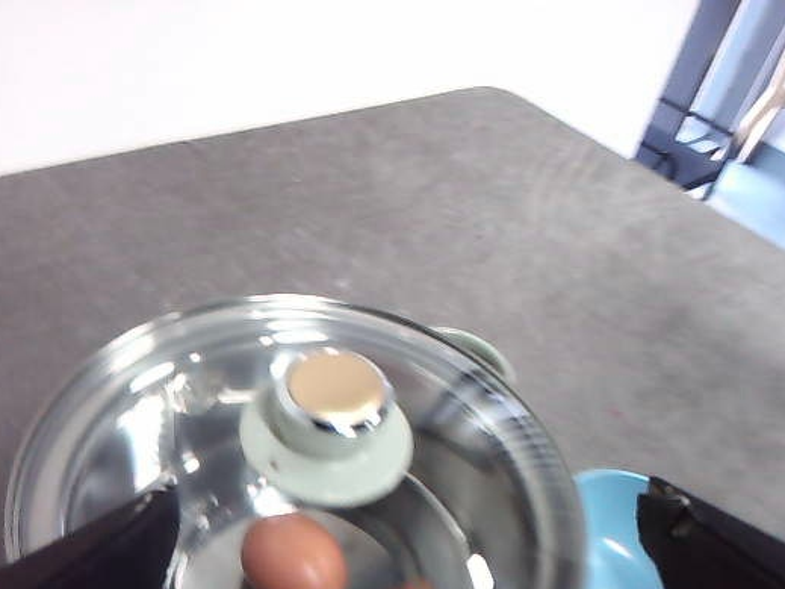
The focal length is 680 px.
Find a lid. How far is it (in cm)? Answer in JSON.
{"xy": [268, 405], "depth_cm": 29.7}
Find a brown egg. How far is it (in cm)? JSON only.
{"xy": [295, 567], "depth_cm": 34.2}
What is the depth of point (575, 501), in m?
0.338
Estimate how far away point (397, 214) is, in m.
0.759
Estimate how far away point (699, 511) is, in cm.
11.4
